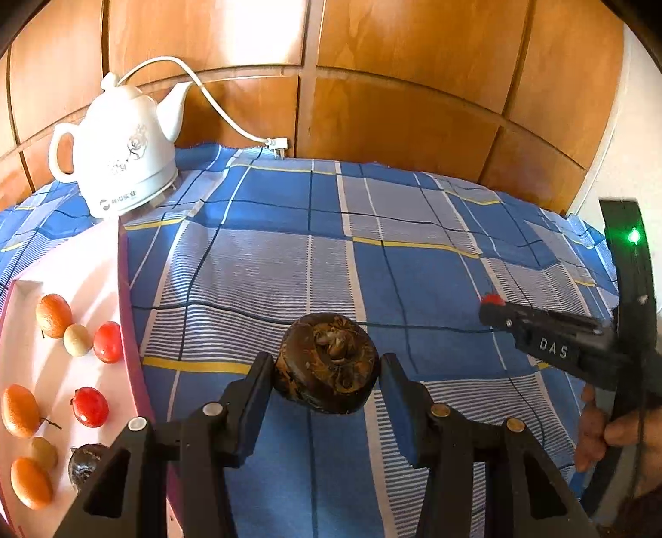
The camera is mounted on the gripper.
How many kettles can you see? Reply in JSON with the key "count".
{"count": 1}

So how far away from us is the pink tray near (127, 299) in this picture? Tell me briefly.
Its depth is about 16.8 centimeters.

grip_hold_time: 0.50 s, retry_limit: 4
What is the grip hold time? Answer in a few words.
0.50 s

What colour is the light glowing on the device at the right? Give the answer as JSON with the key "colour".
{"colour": "green"}

Between point (200, 184) and the white kettle near (121, 161), which is nearer the lens? Tell me briefly.
It's the white kettle near (121, 161).

What is the depth value of the blue checked cloth near (371, 256)? Tell me briefly.
That's 26.1 centimeters.

Point (463, 223) is how far from the camera? Tell me briefly.
It's roughly 34.2 centimeters from the lens.

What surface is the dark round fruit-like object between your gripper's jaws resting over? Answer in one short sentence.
It is over a table covered with a checked cloth.

